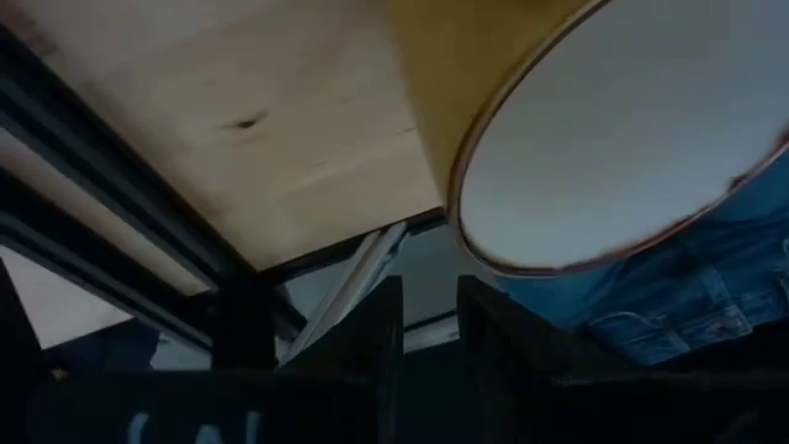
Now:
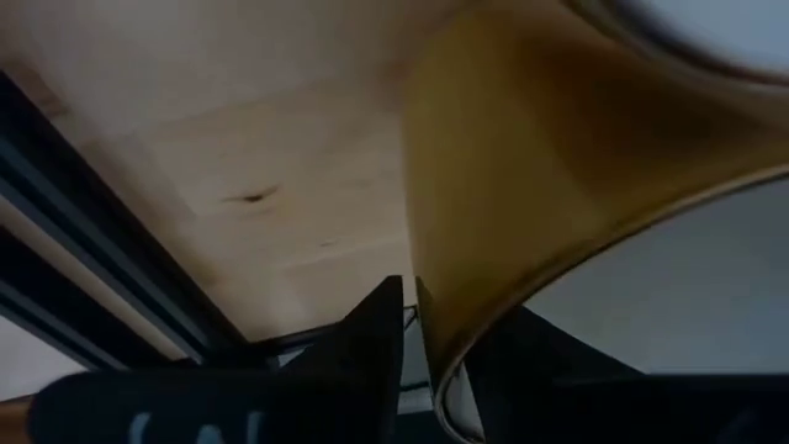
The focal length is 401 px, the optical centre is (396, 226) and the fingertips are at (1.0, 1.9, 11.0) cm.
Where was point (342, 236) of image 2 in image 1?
[333, 155]
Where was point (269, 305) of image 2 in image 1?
[271, 233]
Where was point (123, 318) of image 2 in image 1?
[136, 257]
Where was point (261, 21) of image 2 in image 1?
out of view
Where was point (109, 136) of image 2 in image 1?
[100, 76]
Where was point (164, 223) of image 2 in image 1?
[163, 158]
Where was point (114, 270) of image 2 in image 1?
[122, 202]
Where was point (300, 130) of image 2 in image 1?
[281, 51]
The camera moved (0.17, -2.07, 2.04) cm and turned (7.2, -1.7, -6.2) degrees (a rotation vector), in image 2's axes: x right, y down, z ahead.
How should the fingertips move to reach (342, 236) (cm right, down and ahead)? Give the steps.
Same point in image 1: (333, 155)
Lens distortion: small
Corrected for the turn = (333, 155) rotated by (-7.2, 1.7, 6.2) degrees = (351, 201)
Parallax in y = 201 − 236 = -35 px
Pixels from centre = 201 − 226 = -25 px
Depth = (focal length × move down − pixels from centre × move ahead) ÷ parallax = (401 × (-2.07) − (-25) × 2.04) ÷ (-35) = (-830.07 − (-51)) ÷ (-35) = -779.07 ÷ (-35) = 22.3 cm
Right of the camera = (x − centre x) × depth ÷ focal length = (342 − 396) × 22.3 ÷ 401 = -3.0 cm
Down from the camera = (y − centre y) × depth ÷ focal length = (236 − 226) × 22.3 ÷ 401 = 0.6 cm
Offset = (right, down, depth) − fingertips = (-3.0, 0.6, 22.3) − (1.0, 1.9, 11.0) = (-4.0, -1.3, 11.3) cm
Between the fingers? no
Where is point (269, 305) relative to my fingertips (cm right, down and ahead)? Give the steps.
Same point in image 1: (271, 233)
Lens distortion: small
Corrected for the turn = (271, 233) rotated by (-7.2, 1.7, 6.2) degrees = (280, 270)
Parallax in y = 270 − 305 = -35 px
Pixels from centre = 270 − 226 = 44 px
Depth = (focal length × move down − pixels from centre × move ahead) ÷ parallax = (401 × (-2.07) − 44 × 2.04) ÷ (-35) = (-830.07 − 89.76) ÷ (-35) = -919.83 ÷ (-35) = 26.3 cm
Right of the camera = (x − centre x) × depth ÷ focal length = (269 − 396) × 26.3 ÷ 401 = -8.3 cm
Down from the camera = (y − centre y) × depth ÷ focal length = (305 − 226) × 26.3 ÷ 401 = 5.2 cm
Offset = (right, down, depth) − fingertips = (-8.3, 5.2, 26.3) − (1.0, 1.9, 11.0) = (-9.3, 3.3, 15.3) cm
Between the fingers? no
